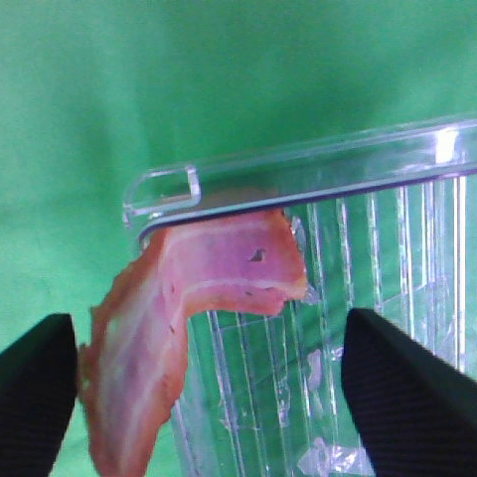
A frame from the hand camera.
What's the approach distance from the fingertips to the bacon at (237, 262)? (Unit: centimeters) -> 7
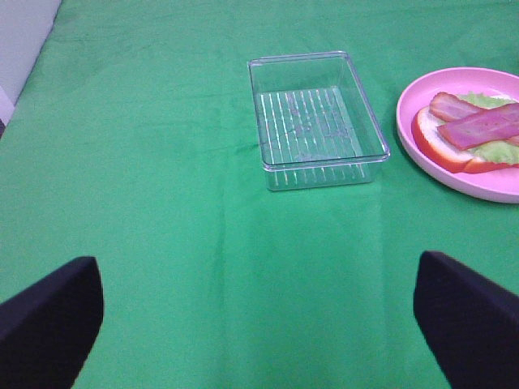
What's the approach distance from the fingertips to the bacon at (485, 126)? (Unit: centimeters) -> 35
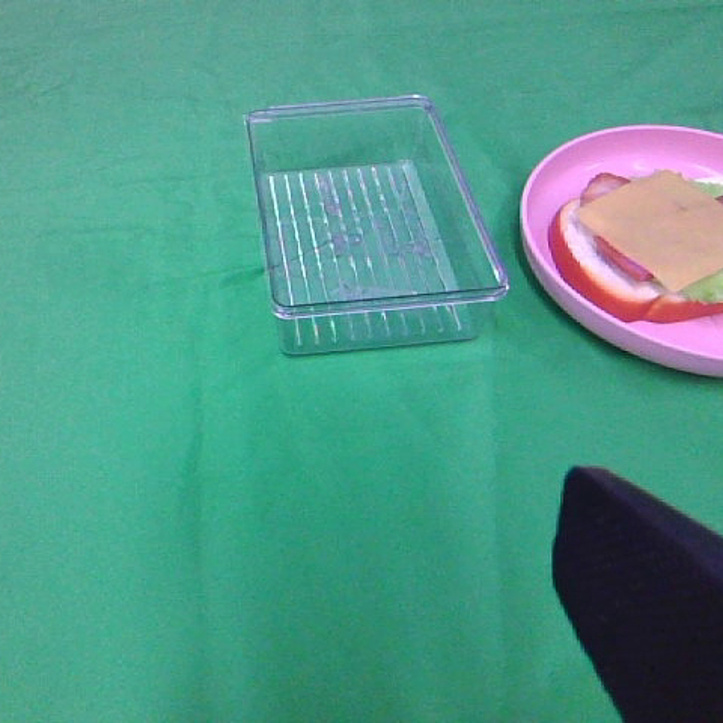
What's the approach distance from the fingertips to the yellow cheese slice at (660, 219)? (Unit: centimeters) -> 36
